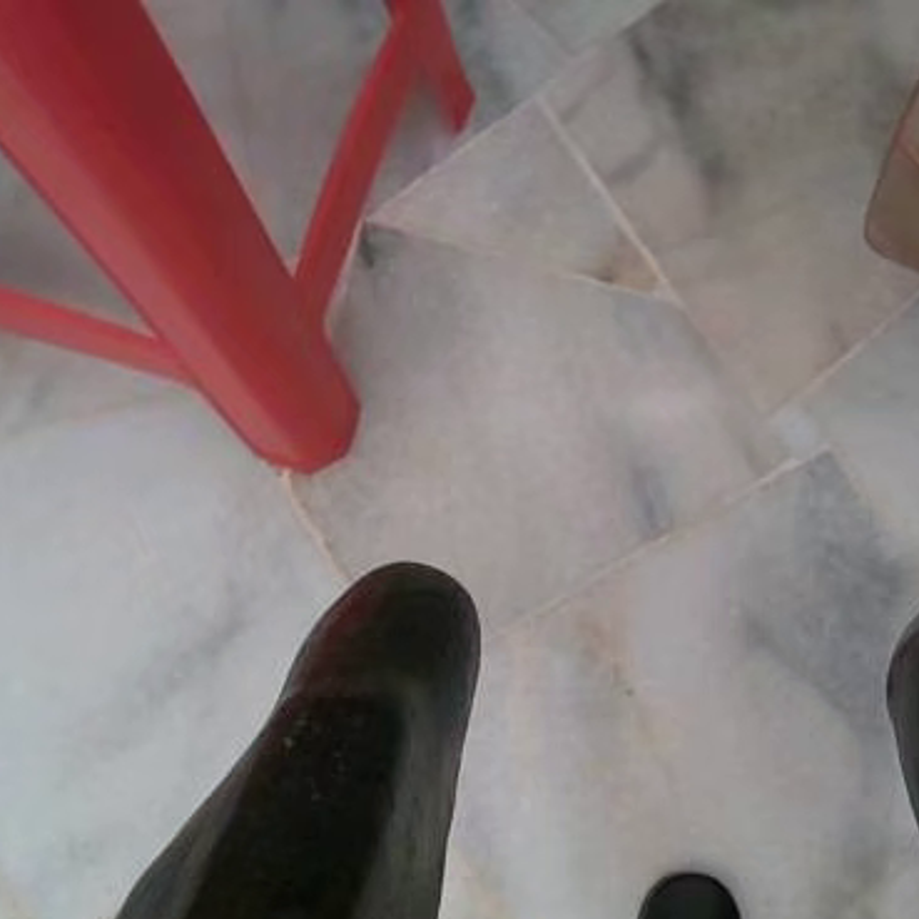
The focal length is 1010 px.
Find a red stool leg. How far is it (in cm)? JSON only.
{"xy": [75, 85], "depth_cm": 38.7}
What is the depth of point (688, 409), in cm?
71.9
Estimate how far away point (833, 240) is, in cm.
75.1
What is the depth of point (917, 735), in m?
0.10
